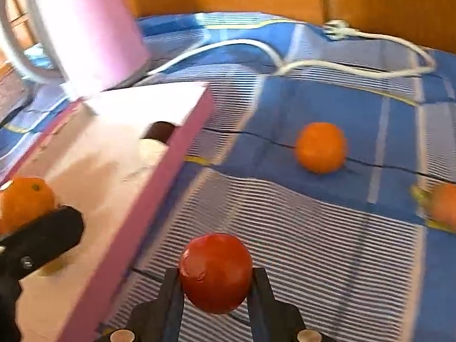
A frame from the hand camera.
### Would a student be correct in claiming the camera is closer to the carrot seen at [451, 205] than to the small red tomato seen at [214, 266]?
No

### By the rule that equal-sized things look smaller with distance, which of two equal-sized objects at these positions would seem largest, the carrot seen at [451, 205] or the small red tomato seen at [214, 266]?
The small red tomato

### If the small red tomato seen at [214, 266] stays put and the carrot seen at [451, 205] is nudged sideways toward it, is the carrot seen at [451, 205] nudged right or left?
Left

### Would a block dropped immediately to the image-right of the carrot seen at [451, 205] crowd the space between the carrot seen at [451, 205] and the small red tomato seen at [214, 266]?
No

